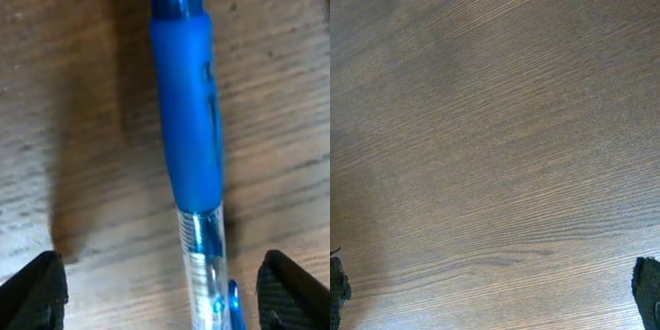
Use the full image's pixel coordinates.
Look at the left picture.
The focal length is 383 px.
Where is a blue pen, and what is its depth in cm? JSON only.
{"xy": [186, 125], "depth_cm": 7.4}
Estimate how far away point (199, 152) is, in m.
0.076
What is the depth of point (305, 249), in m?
0.104
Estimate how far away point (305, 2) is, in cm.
7.4
